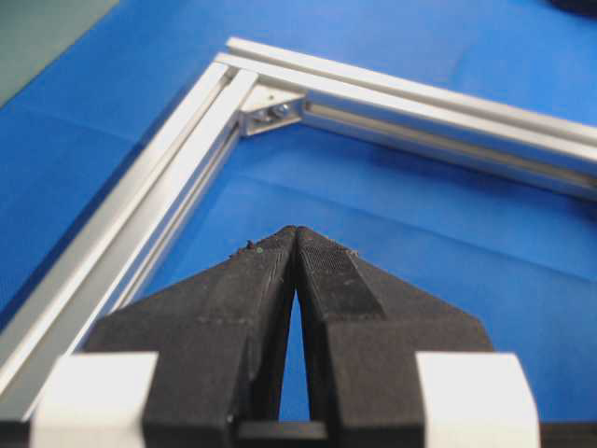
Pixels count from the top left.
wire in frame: nope
can see the corner bracket: yep
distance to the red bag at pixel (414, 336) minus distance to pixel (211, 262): not in frame
closer to camera (pixel (107, 411) vs pixel (304, 185)): pixel (107, 411)
